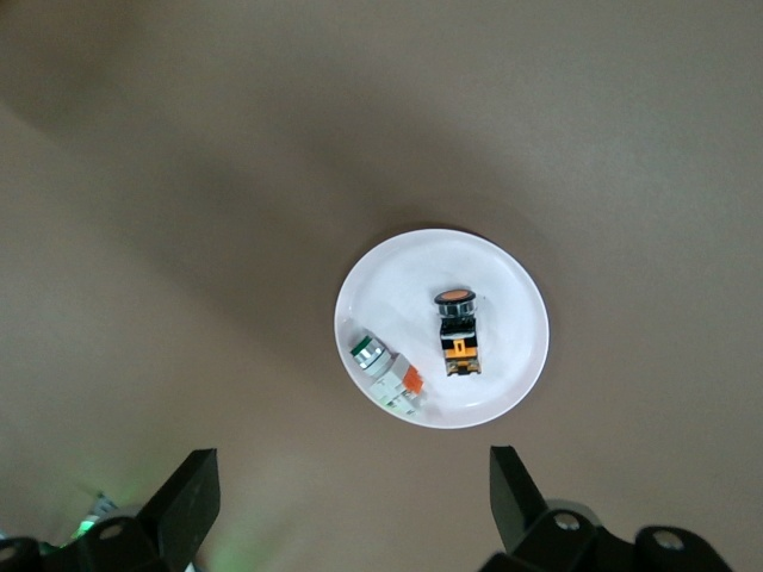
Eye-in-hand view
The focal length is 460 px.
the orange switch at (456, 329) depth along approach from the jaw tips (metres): 0.212
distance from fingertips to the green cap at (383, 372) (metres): 0.249
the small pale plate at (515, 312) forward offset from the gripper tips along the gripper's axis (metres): 0.223
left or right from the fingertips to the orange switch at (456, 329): right
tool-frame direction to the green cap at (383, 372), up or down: down
